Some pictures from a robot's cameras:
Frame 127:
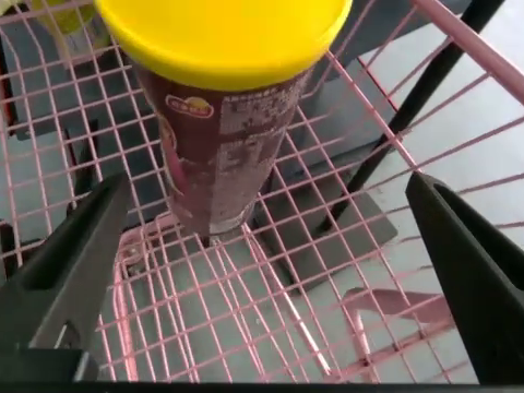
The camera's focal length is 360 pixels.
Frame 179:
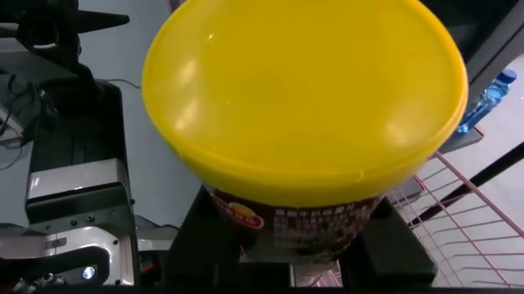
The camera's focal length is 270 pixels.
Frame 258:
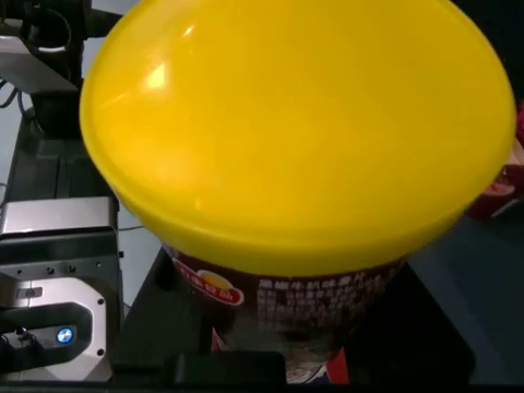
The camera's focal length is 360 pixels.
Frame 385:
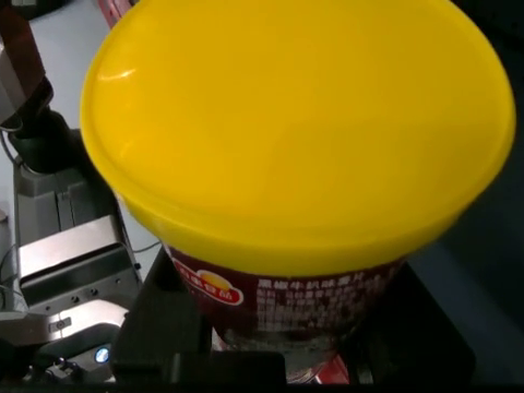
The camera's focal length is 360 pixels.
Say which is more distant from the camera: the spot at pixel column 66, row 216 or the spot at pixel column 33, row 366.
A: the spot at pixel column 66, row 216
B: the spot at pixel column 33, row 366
A

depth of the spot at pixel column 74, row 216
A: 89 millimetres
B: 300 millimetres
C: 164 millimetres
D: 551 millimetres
D

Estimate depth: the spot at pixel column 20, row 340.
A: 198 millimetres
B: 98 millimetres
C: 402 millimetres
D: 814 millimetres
C

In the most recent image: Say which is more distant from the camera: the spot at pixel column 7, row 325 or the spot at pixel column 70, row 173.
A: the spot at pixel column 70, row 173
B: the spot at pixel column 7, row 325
A

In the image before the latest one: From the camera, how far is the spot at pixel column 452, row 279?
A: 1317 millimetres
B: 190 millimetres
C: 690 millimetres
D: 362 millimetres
D

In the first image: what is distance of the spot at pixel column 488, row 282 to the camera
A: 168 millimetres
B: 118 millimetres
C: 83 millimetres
C

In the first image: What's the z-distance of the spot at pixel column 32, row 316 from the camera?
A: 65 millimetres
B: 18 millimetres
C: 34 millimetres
A

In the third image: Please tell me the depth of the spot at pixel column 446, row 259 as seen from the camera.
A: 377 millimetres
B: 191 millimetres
A

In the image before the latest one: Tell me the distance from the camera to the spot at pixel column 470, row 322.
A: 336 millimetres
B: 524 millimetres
A

